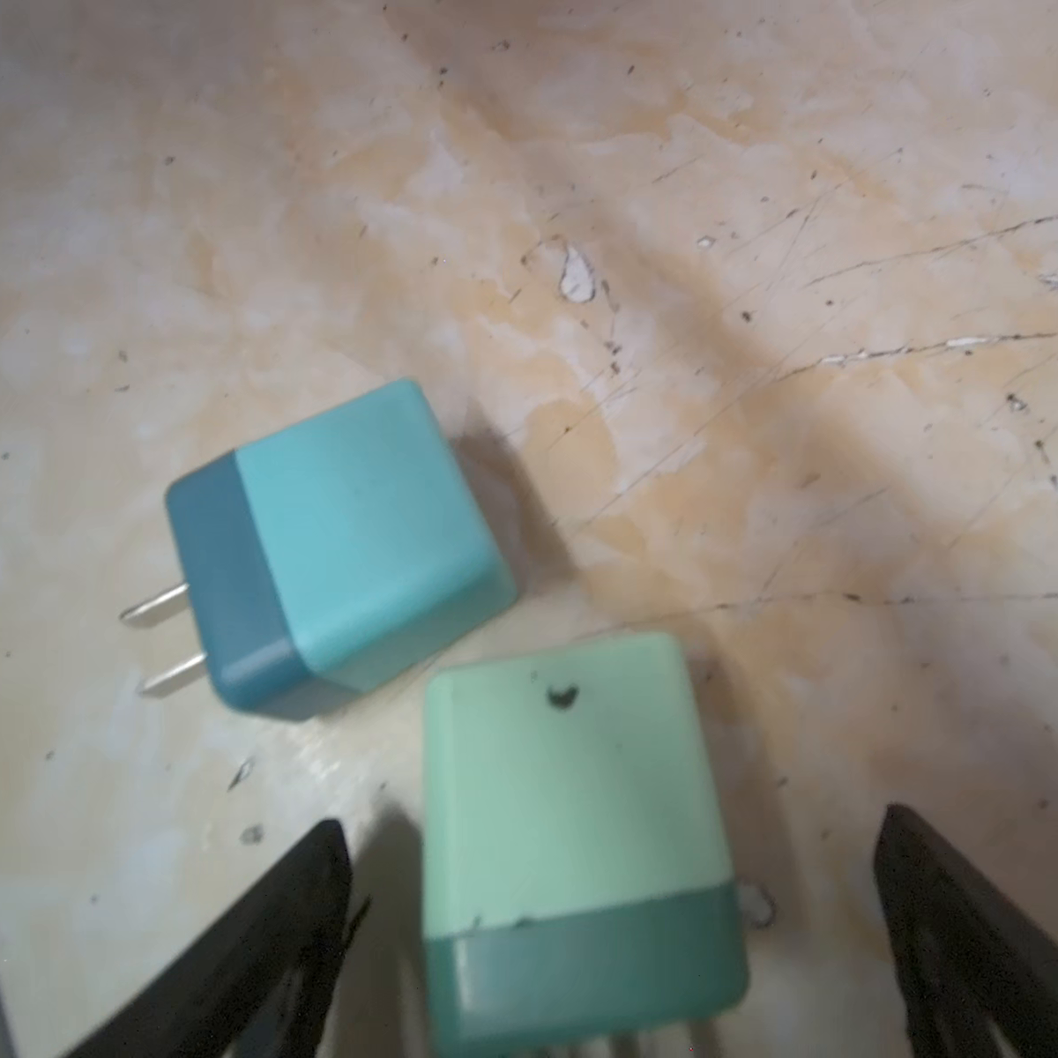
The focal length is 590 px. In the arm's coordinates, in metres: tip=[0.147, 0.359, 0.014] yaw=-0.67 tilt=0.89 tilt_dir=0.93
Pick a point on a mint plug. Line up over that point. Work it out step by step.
Mint plug: at (573, 805)
Going straight down, the gripper lands at: (603, 858)
Offset right in the image ≈ -0.003 m
Offset up in the image ≈ 0.007 m
Image right, in the arm's axes = (cos(yaw), sin(yaw)) = (cos(-0.67), sin(-0.67)) = (0.784, -0.621)
Image up, in the arm's axes = (-sin(yaw), cos(yaw)) = (0.621, 0.784)
Move = offset right × image right + offset up × image up = -0.003 × (0.784, -0.621) + 0.007 × (0.621, 0.784) = (0.002, 0.007) m
New position = tip + move = (0.147, 0.359) + (0.002, 0.007) = (0.149, 0.366) m
Distance to move = √(0.002² + 0.007²) = 0.007 m
Lined up already (within 0.02 m)? 0.007 < 0.02, so yes
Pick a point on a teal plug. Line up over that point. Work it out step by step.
Teal plug: at (344, 549)
Going straight down, the gripper lands at: (603, 858)
Offset right in the image ≈ -0.039 m
Offset up in the image ≈ 0.040 m
Image right, in the arm's axes = (cos(yaw), sin(yaw)) = (cos(-0.67), sin(-0.67)) = (0.784, -0.621)
Image up, in the arm's axes = (-sin(yaw), cos(yaw)) = (0.621, 0.784)
Move = offset right × image right + offset up × image up = -0.039 × (0.784, -0.621) + 0.040 × (0.621, 0.784) = (-0.006, 0.056) m
New position = tip + move = (0.147, 0.359) + (-0.006, 0.056) = (0.141, 0.415) m
Distance to move = √((-0.006)² + 0.056²) = 0.056 m
Lined up already (within 0.02 m)? 0.056 ≥ 0.02, so no
